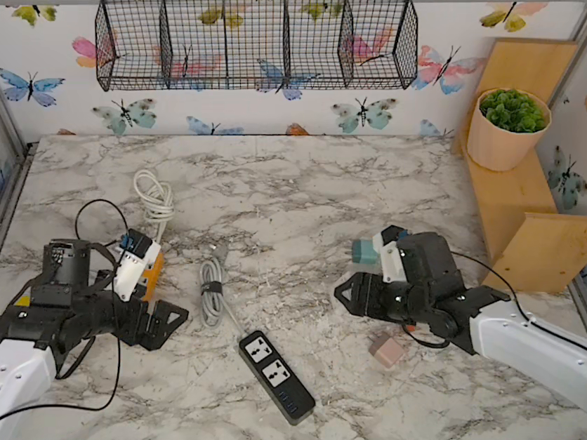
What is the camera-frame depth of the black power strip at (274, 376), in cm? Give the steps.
Physical size ~ 16.9 cm
Opposite edges: (240, 336), (309, 417)
Size in pixels = sqrt((309 - 240)**2 + (417 - 336)**2) = 106 px
Focal length ~ 530 px
Distance from the camera = focal length * physical size / size in pixels = 530 * 16.9 / 106 = 84.5 cm
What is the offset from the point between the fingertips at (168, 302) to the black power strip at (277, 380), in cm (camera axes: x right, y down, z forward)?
16.9, 13.5, 5.1
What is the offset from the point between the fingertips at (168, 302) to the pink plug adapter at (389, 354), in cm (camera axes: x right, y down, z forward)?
36.1, 10.4, 8.9
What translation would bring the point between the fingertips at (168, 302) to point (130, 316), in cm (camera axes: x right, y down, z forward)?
-3.7, -0.1, -9.9
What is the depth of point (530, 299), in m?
0.987
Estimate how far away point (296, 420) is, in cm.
83.7
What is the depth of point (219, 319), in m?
0.950
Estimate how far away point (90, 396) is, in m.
0.874
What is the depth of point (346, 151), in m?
1.227
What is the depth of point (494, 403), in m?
0.864
